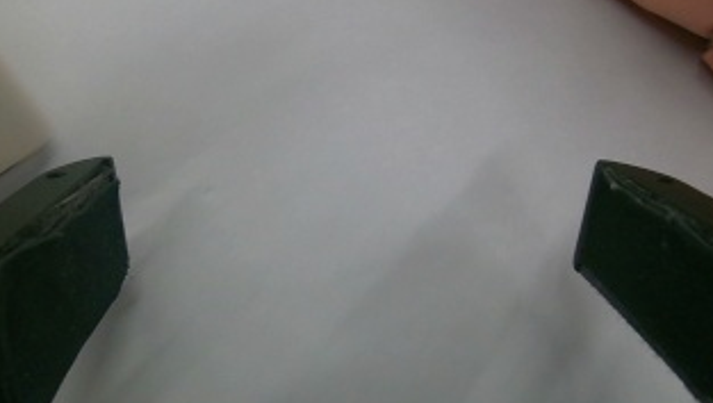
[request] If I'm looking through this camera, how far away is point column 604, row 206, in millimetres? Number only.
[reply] 89
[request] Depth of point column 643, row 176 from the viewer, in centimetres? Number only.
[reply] 8.7
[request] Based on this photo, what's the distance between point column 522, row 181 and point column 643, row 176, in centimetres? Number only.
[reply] 4.1
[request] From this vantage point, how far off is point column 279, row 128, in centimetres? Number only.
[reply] 12.2
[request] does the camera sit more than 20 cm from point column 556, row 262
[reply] No
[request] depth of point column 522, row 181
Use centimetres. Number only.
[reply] 12.7
